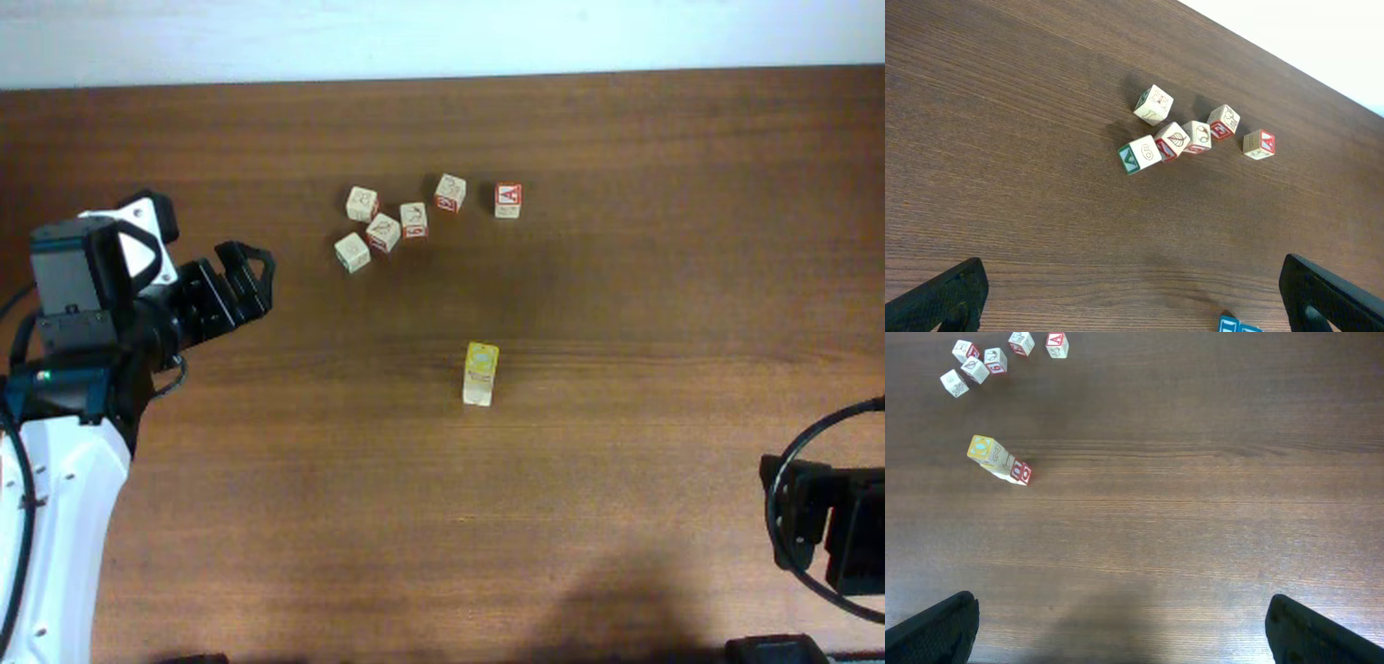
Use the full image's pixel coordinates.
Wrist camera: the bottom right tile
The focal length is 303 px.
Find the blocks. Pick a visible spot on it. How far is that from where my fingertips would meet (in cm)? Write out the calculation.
Where the fingertips would meet: at (1119, 609), depth ≈ 9.5 cm
Blocks: at (998, 461), depth ≈ 41.3 cm
Forward = object depth - fingertip depth = 41.3 - 9.5 = 31.8 cm
Right of the fingertips ≈ -16.7 cm
Down from the fingertips ≈ -8.5 cm
Total distance = √(forward² + right² + down²) = √(31.8² + (-16.7)² + (-8.5)²) = 36.9 cm
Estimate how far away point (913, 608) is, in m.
0.468
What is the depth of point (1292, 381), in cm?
48.7
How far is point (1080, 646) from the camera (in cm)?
42.3
